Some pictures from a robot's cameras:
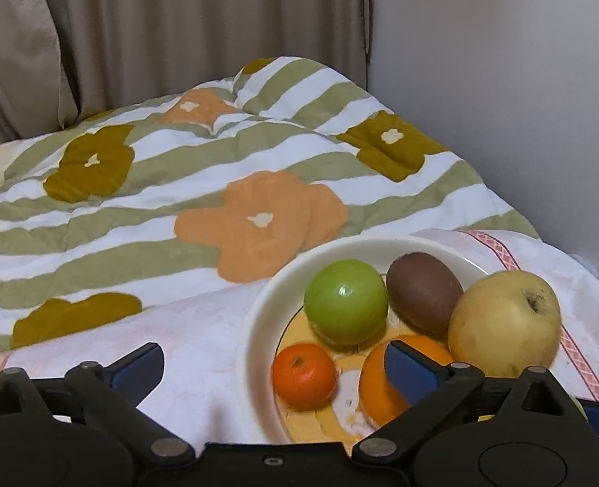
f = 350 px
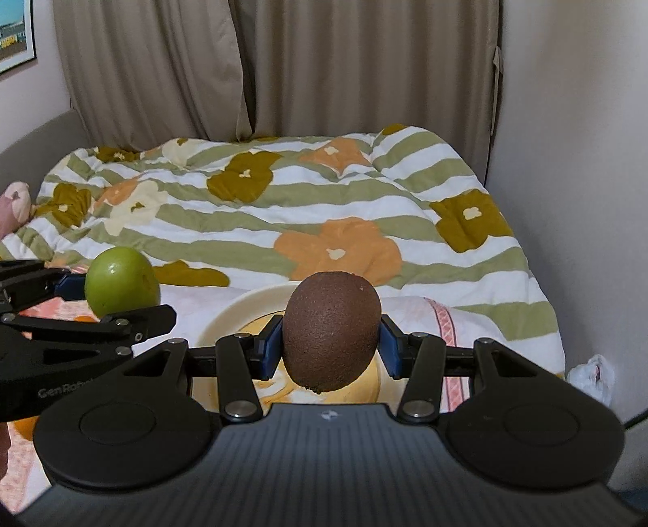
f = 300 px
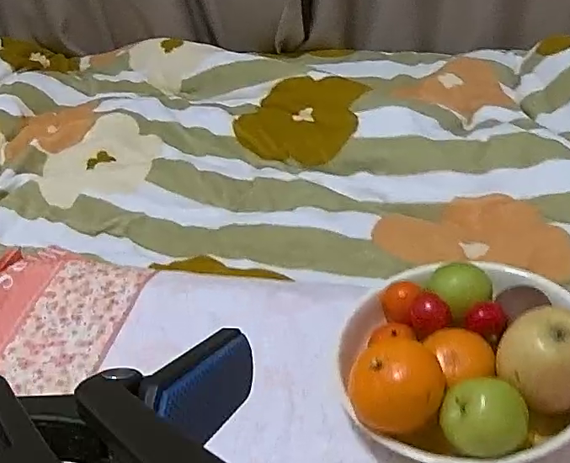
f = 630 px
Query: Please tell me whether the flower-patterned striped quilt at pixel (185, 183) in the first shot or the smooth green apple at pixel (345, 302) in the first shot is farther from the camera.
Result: the flower-patterned striped quilt
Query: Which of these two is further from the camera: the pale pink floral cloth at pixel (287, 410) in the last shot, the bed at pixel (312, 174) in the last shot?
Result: the bed
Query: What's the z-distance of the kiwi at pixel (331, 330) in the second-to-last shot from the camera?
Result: 11.5 cm
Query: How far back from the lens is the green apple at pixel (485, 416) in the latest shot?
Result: 34.8 cm
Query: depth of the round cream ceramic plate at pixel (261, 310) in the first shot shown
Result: 21.7 cm
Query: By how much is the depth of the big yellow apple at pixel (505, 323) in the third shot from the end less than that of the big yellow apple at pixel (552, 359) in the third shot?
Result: 20.2 cm
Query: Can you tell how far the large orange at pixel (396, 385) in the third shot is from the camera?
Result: 36.7 cm
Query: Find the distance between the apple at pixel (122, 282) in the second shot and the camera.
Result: 14.2 cm
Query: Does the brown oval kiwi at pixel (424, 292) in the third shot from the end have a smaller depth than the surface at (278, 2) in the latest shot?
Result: yes
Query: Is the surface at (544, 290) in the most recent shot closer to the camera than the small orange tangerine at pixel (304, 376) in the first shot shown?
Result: no
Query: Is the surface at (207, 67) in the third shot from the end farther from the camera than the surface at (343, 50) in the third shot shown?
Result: no
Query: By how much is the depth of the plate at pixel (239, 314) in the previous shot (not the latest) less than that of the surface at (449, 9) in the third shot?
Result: 109.7 cm
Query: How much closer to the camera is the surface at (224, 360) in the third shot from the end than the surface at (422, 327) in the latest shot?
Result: 22.1 cm
